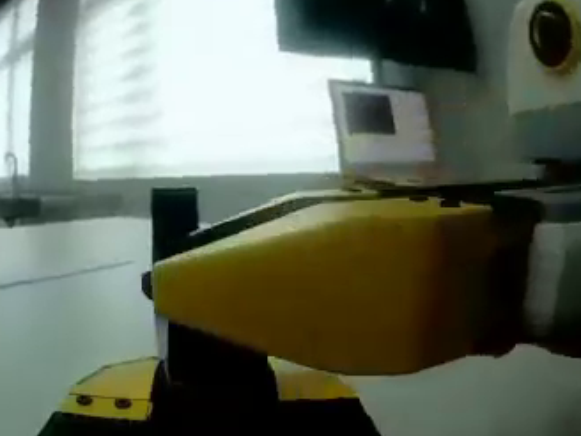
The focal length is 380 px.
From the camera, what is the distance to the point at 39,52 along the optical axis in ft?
6.926

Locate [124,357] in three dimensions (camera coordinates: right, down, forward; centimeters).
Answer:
(-11.6, 10.5, 24.3)

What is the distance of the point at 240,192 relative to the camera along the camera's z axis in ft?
4.926

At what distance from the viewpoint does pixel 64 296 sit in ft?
1.188

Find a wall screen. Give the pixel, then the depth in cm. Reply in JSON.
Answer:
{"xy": [371, 2], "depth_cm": 88.5}

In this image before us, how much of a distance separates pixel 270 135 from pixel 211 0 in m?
0.715

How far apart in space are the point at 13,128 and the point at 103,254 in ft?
8.554

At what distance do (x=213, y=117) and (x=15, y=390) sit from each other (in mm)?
1475

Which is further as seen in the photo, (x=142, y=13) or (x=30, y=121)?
(x=30, y=121)

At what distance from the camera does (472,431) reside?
16.1 cm

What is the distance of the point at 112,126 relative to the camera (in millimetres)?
1805

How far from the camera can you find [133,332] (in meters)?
0.292

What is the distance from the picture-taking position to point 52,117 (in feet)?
6.778

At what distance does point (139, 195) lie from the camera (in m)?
1.755

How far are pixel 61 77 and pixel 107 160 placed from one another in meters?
0.800

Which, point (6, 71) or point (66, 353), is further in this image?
point (6, 71)

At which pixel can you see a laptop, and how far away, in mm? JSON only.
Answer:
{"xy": [388, 126], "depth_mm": 1017}

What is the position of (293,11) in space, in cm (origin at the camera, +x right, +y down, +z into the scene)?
(3.1, -51.1, 84.7)

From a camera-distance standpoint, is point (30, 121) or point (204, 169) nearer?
point (204, 169)
